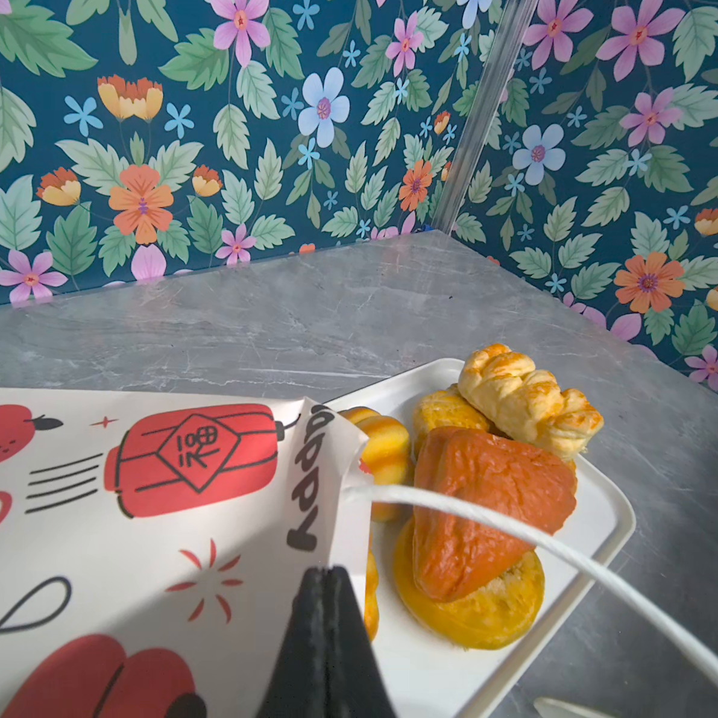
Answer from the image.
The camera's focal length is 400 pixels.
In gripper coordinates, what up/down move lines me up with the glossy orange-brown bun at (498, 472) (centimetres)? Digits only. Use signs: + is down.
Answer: 8.1
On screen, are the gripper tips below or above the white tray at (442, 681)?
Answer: above
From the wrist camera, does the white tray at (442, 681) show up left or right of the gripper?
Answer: right
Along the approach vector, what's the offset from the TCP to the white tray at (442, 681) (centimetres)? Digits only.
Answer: 7.0
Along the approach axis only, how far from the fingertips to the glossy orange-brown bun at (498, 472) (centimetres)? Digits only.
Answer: 13.0
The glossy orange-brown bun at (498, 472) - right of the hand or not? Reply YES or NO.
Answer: YES
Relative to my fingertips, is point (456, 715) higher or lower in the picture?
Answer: lower
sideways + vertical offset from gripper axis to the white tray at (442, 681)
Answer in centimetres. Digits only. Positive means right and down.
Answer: 6.8, 17.4
